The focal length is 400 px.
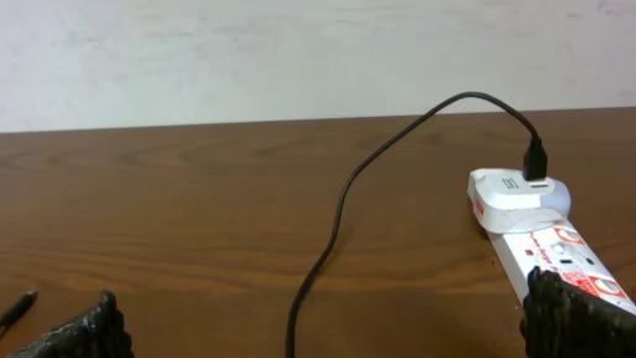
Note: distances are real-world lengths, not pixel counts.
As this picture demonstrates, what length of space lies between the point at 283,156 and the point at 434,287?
0.909ft

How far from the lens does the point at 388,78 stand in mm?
584

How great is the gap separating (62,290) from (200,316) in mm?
136

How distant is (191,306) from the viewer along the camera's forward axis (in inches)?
12.53

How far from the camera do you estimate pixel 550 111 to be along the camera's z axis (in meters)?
0.586

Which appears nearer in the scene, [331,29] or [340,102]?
[331,29]

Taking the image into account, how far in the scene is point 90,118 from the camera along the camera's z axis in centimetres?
65.2

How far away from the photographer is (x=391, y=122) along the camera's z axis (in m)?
0.594

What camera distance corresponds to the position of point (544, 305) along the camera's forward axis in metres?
0.084

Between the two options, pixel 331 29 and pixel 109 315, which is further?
pixel 331 29

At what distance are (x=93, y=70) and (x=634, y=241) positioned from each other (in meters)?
0.702

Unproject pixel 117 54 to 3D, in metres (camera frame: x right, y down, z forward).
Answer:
(-0.298, -0.186, 0.593)

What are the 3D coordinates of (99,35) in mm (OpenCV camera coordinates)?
(-318, -209, 581)

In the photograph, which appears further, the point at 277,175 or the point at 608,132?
the point at 608,132

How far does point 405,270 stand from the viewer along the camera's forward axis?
0.336 metres

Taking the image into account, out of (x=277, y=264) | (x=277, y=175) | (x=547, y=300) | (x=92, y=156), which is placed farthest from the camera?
(x=92, y=156)

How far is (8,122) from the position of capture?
26.30 inches

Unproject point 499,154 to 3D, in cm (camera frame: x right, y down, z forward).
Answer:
(22.1, -2.9, 49.0)

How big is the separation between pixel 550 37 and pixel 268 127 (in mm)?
409

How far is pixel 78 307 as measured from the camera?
12.82 inches

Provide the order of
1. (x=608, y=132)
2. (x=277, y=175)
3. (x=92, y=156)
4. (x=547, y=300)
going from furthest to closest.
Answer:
1. (x=92, y=156)
2. (x=608, y=132)
3. (x=277, y=175)
4. (x=547, y=300)

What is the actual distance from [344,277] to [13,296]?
28.7 cm

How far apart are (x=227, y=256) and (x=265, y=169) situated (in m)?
0.157
